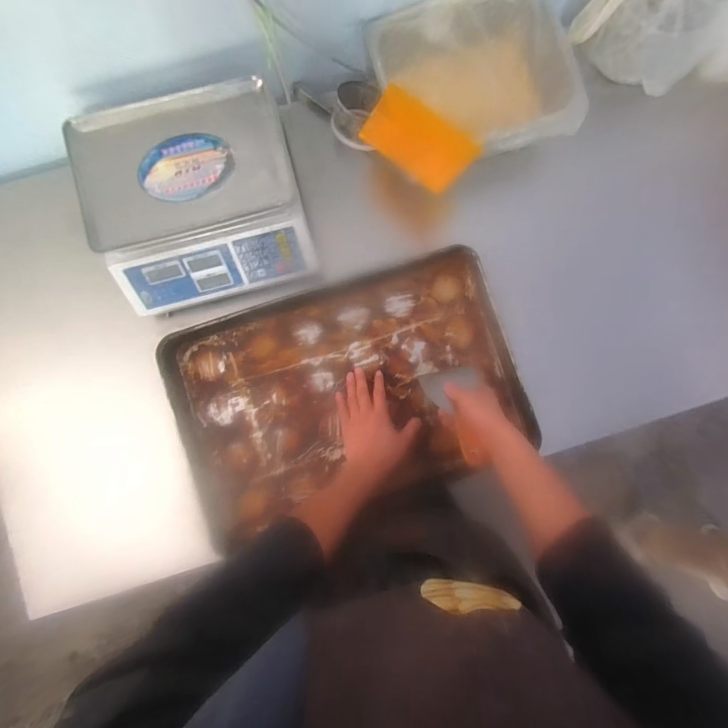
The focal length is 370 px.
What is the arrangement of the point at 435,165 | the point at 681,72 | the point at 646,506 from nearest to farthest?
1. the point at 435,165
2. the point at 681,72
3. the point at 646,506

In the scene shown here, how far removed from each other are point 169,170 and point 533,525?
0.76 metres

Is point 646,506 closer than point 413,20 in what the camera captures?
No

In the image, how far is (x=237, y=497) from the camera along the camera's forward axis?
27.00 inches

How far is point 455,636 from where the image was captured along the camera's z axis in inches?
9.29

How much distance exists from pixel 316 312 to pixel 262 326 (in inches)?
4.30

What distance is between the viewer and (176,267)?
0.65 meters

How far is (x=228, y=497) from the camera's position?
0.69 m

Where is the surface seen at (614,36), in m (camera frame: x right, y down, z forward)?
(0.462, -0.605, 0.661)

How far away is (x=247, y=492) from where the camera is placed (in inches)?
27.14

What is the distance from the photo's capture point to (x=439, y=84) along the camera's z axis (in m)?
0.63

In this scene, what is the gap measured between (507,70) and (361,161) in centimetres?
31.1

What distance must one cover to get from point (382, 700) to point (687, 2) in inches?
41.77

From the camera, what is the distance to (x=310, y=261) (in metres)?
0.69

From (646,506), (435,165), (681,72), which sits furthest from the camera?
(646,506)

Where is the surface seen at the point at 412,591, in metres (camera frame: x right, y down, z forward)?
(0.040, 0.186, 0.297)

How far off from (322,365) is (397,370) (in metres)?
0.14

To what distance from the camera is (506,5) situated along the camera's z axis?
24.66 inches

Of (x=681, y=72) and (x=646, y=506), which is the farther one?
(x=646, y=506)

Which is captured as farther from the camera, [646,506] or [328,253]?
[646,506]

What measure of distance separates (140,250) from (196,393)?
25.9cm

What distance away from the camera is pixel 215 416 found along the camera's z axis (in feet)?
2.27

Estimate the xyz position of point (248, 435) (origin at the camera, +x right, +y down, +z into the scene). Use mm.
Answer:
(-217, 135, 701)
